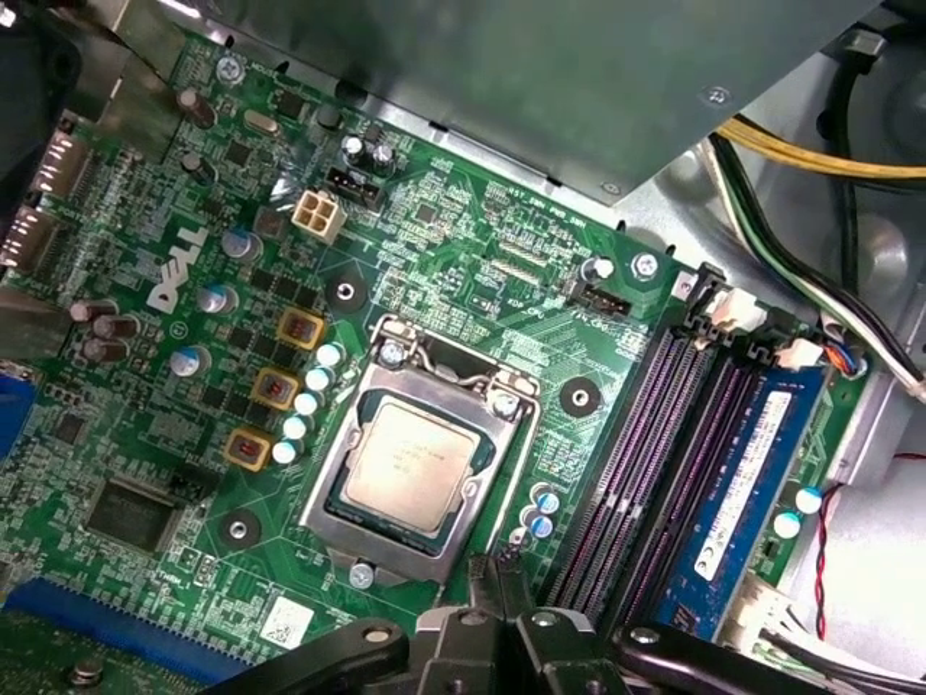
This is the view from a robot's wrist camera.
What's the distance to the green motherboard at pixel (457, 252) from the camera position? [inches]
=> 7
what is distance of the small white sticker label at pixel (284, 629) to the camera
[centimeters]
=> 17
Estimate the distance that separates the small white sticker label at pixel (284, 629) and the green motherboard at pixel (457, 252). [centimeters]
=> 12
